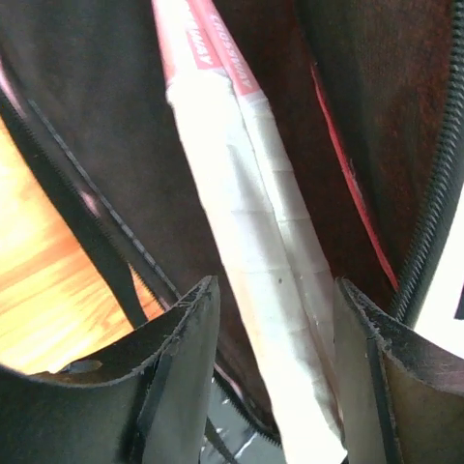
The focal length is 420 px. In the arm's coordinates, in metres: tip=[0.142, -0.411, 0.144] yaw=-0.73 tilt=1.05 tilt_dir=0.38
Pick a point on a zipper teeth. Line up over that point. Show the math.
Zipper teeth: at (427, 242)
Spot straight below the gripper: (276, 284)
Gap right in the picture ≈ 0.019 m
Gap up in the picture ≈ 0.017 m
Picture right, in the arm's axes = (cos(yaw), sin(yaw)) = (cos(-0.73), sin(-0.73)) = (0.745, -0.667)
Picture up, in the arm's axes = (-sin(yaw), cos(yaw)) = (0.667, 0.745)
Move = gap right * picture right + gap up * picture up = 0.019 * (0.745, -0.667) + 0.017 * (0.667, 0.745) = (0.025, 0.000) m
Goal = tip + move = (0.142, -0.411) + (0.025, 0.000) = (0.167, -0.411) m
Distance to move = sqrt(0.025^2 + 0.000^2) = 0.025 m
Lined up to begin with (within 0.02 m)? 0.025 >= 0.02, so no
